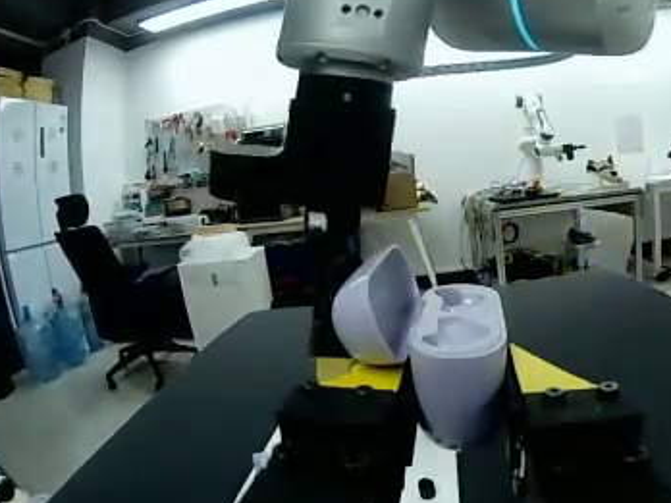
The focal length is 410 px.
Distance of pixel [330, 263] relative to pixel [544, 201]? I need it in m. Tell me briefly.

That's roughly 2.17 m.

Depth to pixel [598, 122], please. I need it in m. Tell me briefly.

2.59 m.

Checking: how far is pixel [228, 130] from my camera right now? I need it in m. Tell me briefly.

3.28 m.

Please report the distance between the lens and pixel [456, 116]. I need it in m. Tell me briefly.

Pixel [456, 116] sits about 2.85 m away.

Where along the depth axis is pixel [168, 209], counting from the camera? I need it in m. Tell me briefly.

3.41 m.

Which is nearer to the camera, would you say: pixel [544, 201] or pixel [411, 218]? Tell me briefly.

Looks like pixel [544, 201].

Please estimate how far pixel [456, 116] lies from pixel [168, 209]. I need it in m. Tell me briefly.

About 2.56 m, straight-line.

